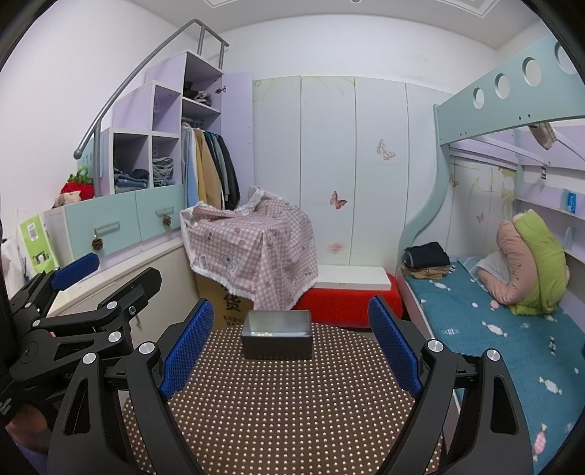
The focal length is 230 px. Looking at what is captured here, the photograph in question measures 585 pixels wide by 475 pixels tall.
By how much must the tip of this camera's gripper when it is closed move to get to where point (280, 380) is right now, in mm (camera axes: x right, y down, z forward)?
(-16, 224, 243)

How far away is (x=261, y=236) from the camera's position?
3.210 feet

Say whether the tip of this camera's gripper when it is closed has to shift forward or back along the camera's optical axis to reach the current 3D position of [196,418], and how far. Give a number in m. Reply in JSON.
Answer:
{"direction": "forward", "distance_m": 0.142}

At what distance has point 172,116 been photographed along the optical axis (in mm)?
1060

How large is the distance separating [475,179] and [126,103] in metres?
2.426

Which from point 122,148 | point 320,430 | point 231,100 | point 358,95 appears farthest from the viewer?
point 231,100

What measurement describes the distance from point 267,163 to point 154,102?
946 mm

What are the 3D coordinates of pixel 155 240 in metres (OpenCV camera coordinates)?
(-0.675, -0.016, 1.011)

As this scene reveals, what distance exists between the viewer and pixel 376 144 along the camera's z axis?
1.420 metres

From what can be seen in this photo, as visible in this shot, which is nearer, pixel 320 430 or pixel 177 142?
pixel 320 430

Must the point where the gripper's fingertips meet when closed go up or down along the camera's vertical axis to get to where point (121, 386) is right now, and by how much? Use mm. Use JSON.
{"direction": "down", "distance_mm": 19}

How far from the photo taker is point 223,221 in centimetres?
118.3

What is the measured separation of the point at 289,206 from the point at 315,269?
0.451 m

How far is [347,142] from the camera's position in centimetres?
146.5

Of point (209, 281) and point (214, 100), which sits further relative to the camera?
point (214, 100)

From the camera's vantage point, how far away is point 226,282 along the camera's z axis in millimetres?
1043

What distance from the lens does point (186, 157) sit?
115.7cm

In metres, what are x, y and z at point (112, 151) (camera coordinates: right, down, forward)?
(-0.742, -0.386, 0.675)

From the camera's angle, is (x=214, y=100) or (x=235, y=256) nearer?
(x=235, y=256)

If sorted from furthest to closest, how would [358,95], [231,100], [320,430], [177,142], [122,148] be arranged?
[231,100] → [358,95] → [177,142] → [122,148] → [320,430]

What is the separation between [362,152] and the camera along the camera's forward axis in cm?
146.3

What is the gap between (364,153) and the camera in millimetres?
1461

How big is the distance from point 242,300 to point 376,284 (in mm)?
849

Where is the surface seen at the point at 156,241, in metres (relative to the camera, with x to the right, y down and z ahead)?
(-0.673, -0.010, 1.012)

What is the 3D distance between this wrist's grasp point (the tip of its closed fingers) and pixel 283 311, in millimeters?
382

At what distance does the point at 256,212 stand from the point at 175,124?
80.8cm

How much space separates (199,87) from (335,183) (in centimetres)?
137.2
